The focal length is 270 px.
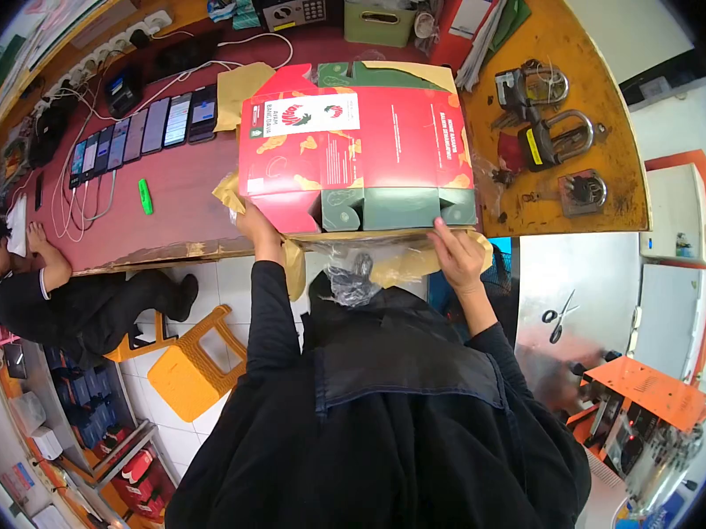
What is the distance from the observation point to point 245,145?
35.7cm

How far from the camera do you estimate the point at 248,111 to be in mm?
352

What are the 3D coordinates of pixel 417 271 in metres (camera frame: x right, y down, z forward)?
(0.113, 0.012, 0.464)

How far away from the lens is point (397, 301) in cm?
61.4

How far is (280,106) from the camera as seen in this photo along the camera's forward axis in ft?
1.16

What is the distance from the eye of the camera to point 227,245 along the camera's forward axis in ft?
1.82

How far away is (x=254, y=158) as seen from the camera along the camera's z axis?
35.9 centimetres

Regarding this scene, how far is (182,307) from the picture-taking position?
1310mm

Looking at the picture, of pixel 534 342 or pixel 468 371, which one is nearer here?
pixel 468 371

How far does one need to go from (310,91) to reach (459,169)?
0.26 meters

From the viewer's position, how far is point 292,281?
0.50 metres

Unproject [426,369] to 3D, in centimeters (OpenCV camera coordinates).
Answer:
(6.6, 9.4, 22.4)

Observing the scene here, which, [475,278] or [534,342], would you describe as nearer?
[475,278]

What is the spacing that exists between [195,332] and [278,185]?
906mm

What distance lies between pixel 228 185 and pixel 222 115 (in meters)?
0.21

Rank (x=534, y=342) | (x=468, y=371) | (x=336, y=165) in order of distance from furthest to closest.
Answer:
(x=534, y=342) → (x=336, y=165) → (x=468, y=371)

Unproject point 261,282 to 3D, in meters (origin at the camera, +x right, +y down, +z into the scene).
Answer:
(-0.147, 0.028, 0.418)

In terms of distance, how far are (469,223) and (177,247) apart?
618mm

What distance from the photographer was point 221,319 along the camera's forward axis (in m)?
1.19

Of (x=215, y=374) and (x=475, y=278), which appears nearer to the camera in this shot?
(x=475, y=278)

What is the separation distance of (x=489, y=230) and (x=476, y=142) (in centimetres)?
21.2

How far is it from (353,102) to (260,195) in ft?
0.65

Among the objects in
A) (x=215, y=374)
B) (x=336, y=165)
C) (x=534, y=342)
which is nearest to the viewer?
(x=336, y=165)
